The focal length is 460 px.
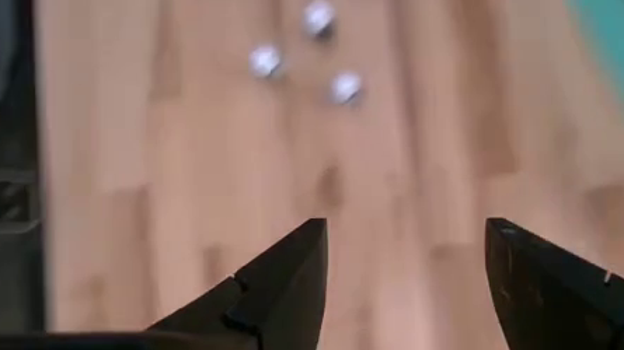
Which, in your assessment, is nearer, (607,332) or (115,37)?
(607,332)

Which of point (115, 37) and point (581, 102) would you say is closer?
point (581, 102)

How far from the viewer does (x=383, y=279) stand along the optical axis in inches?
13.96

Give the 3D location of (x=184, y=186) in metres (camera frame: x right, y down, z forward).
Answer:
(-0.104, 0.010, 0.392)

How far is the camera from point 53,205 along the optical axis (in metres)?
0.415

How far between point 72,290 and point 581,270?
42.2cm

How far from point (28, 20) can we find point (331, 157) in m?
0.302

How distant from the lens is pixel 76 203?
41.1 centimetres

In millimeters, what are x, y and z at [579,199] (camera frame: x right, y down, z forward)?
(206, 19, 328)

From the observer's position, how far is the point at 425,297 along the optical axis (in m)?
0.347

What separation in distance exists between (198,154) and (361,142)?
136mm

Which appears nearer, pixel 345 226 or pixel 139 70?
pixel 345 226

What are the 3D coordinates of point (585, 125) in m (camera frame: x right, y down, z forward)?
(0.213, -0.039, 0.329)

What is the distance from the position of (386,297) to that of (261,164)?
0.479ft

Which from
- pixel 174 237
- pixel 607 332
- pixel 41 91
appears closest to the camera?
pixel 607 332

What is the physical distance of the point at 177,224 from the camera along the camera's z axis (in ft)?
1.284

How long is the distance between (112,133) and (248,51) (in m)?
0.137

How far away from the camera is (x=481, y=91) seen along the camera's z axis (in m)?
0.347

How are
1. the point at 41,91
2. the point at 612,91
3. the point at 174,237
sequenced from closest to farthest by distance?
the point at 612,91, the point at 174,237, the point at 41,91

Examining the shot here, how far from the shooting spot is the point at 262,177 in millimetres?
379

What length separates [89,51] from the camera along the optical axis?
41.6cm

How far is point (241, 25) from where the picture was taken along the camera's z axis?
1.276 feet

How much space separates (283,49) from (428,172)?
157 mm
